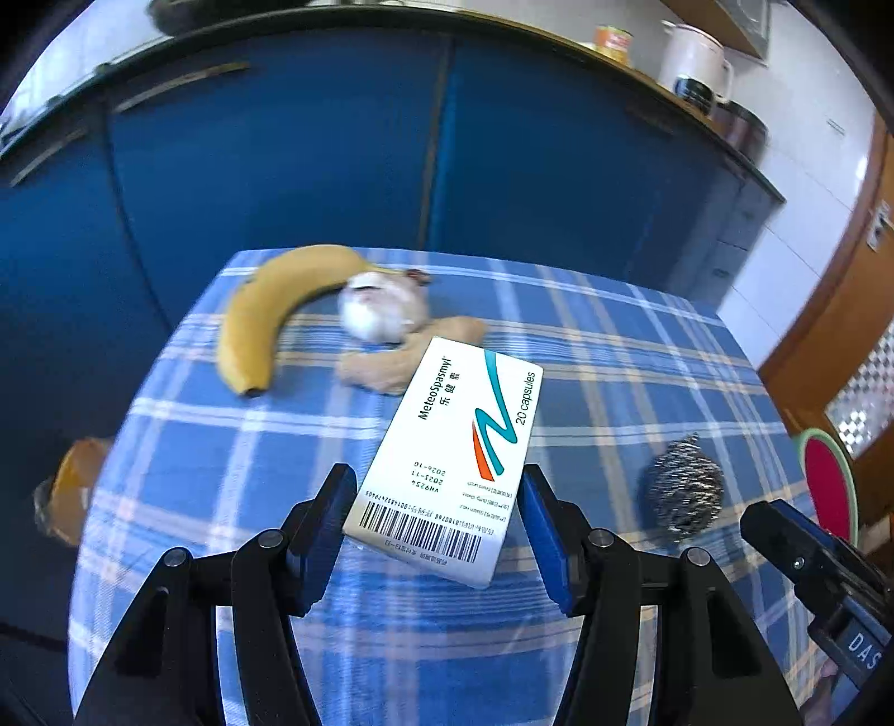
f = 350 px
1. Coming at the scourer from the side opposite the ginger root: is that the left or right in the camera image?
right
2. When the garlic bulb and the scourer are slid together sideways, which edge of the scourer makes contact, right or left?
left
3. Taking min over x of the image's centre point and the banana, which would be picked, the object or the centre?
the object
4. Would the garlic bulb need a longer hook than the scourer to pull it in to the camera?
yes
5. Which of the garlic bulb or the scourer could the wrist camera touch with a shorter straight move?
the scourer
